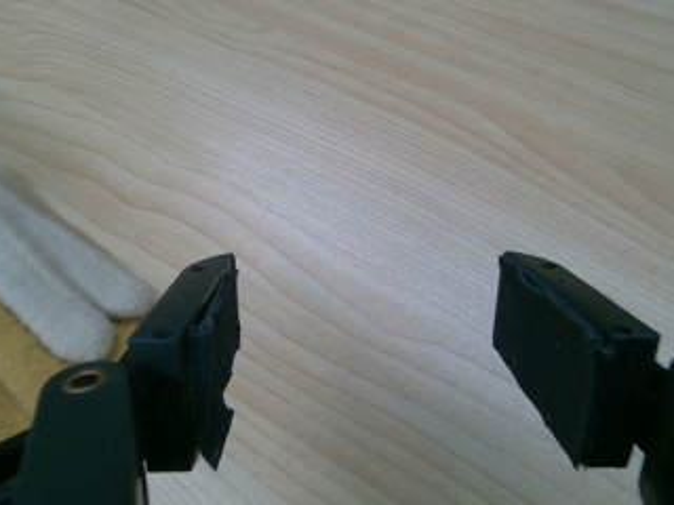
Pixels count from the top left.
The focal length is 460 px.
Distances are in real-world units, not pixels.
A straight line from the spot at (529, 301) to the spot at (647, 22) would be 9.2 in long.
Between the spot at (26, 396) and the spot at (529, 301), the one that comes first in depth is the spot at (529, 301).
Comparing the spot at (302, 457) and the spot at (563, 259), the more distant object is the spot at (563, 259).
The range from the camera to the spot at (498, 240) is 7.4 in.
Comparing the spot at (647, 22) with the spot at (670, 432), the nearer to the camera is the spot at (670, 432).
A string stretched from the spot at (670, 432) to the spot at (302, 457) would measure 4.7 in.
